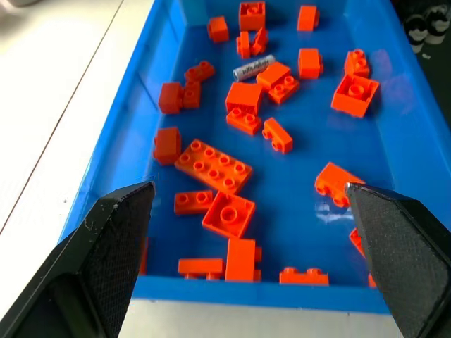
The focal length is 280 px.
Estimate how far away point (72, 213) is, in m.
0.162
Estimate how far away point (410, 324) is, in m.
0.065
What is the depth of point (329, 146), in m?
0.229
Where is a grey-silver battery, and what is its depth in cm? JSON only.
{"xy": [248, 70], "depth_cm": 27.3}
